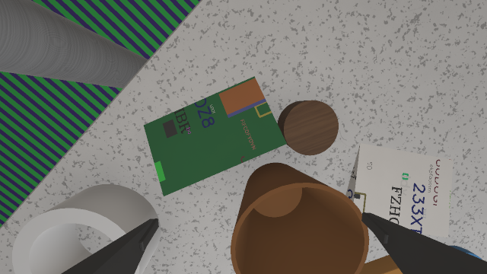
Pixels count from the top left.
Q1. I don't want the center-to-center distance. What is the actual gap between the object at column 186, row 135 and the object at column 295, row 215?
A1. around 1.5 cm

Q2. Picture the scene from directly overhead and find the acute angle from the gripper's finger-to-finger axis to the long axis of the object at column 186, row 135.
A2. around 22 deg

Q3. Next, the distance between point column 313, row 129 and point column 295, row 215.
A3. around 9.2 cm

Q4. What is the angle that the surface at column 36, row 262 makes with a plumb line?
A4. around 0 deg

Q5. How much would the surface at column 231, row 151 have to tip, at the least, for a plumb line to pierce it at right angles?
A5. around 24 deg

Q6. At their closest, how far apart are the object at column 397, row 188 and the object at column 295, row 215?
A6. around 4.3 cm

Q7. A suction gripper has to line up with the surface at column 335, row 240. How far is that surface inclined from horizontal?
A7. around 81 deg

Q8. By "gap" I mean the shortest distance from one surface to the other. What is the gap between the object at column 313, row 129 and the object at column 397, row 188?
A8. around 4.1 cm

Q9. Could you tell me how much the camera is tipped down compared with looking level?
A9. around 80 deg

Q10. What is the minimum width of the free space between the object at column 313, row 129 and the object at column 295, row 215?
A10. around 1.4 cm

